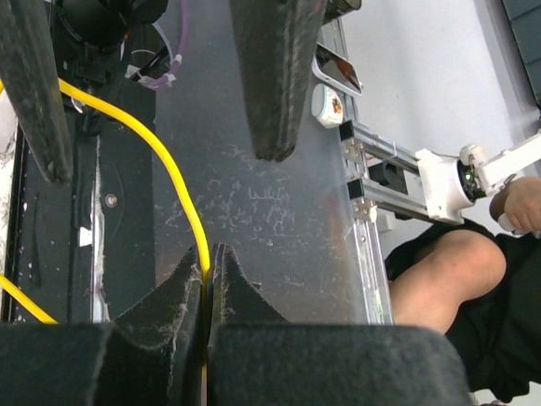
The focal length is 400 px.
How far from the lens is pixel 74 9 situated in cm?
35.0

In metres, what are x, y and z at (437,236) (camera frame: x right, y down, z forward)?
(0.376, 0.077, 0.957)

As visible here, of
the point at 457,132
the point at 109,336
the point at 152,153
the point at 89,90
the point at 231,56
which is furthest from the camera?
the point at 457,132

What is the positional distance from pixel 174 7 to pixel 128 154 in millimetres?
226

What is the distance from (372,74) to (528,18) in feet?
2.694

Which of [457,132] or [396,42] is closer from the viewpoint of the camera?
[457,132]

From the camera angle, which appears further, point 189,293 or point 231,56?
point 231,56

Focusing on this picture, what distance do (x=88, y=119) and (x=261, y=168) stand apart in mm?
241

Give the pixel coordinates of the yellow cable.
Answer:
[154,147]

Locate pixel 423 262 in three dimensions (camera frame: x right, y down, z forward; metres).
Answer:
(0.301, 0.118, 0.833)

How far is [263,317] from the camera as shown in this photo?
3.22 inches

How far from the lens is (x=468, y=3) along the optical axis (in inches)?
86.53

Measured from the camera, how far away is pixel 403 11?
2.451 metres

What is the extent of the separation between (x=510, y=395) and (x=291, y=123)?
116.4 centimetres

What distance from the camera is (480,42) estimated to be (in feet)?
7.026

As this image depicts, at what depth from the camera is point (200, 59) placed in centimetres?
50.9

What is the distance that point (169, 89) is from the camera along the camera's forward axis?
0.454 metres

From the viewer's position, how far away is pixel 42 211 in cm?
31.6
